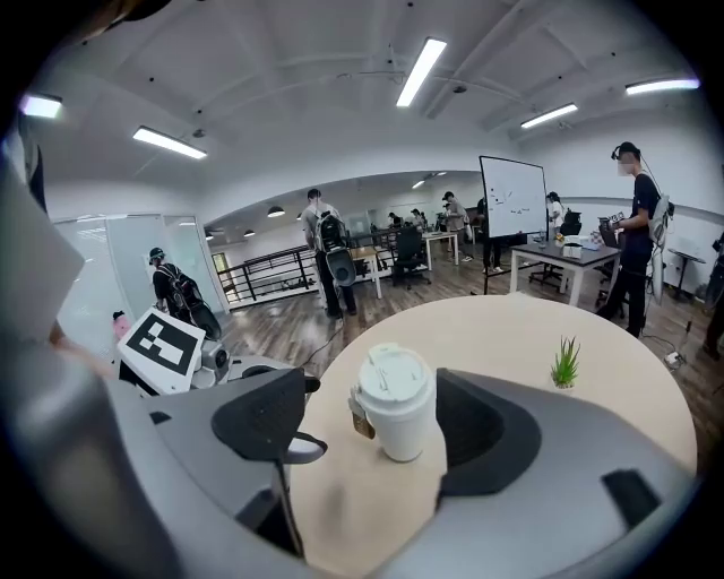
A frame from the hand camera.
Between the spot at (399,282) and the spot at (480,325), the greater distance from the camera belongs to the spot at (399,282).
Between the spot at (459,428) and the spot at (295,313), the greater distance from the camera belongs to the spot at (295,313).
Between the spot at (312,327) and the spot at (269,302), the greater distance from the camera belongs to the spot at (269,302).
